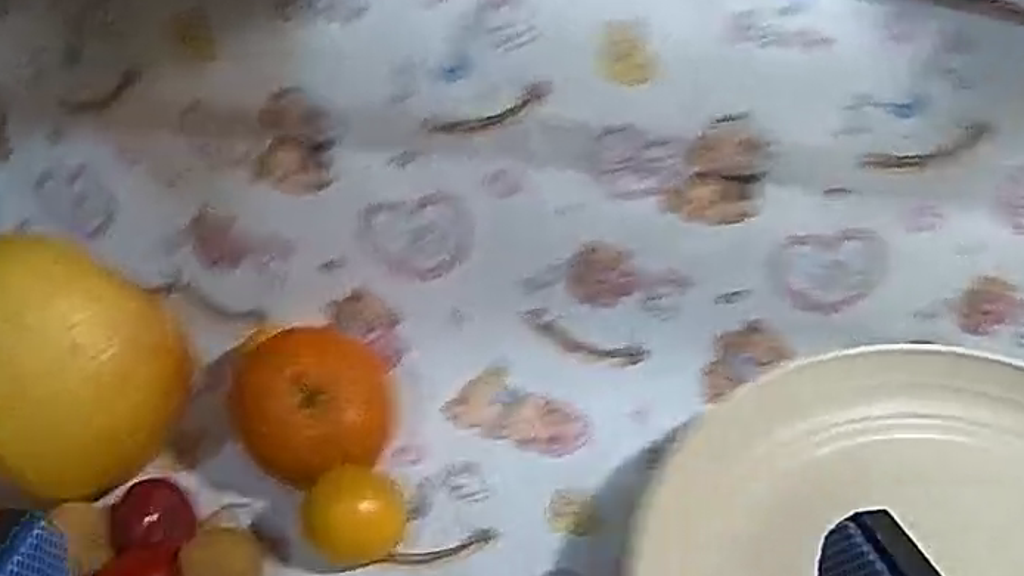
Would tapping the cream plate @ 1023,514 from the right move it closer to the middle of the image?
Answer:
Yes
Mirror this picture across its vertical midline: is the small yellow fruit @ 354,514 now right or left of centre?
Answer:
Right
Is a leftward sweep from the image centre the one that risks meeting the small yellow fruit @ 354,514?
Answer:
Yes
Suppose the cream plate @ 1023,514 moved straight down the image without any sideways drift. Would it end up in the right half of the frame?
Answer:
Yes
